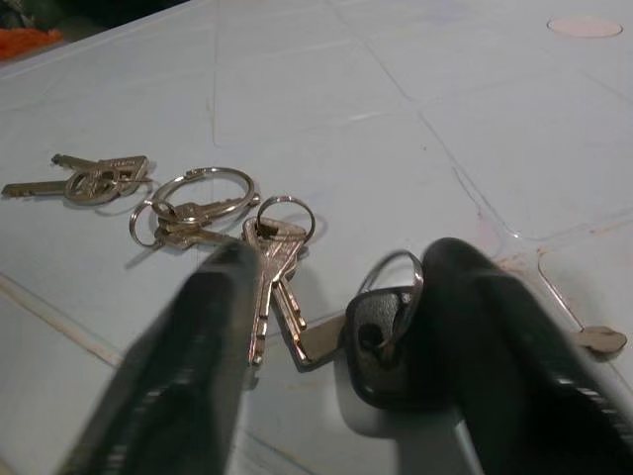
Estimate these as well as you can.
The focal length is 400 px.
**At what distance from the camera does the black-headed key at (381,346) appear? Measure in inches. Roughly is fine.**
4

**Could you figure out which of the surface at (233,46) and the surface at (243,151) is farther away?**
surface at (233,46)

**Please tell me the depth of the surface at (388,40) as seen from the camera. Measure in inches. Roughly is fine.**
11

**What distance is the surface at (188,156) from the camera at? Measure in inches. Roughly is fine.**
7

**i need the depth for the surface at (32,393)
Measure in inches. Roughly is fine.**
4

**Checking: how far is the surface at (315,117) from my camera right now? Measure in inches. Roughly is fine.**
8

**What is the distance between the camera and the surface at (127,230)? Measure in inches. Roughly is fine.**
6

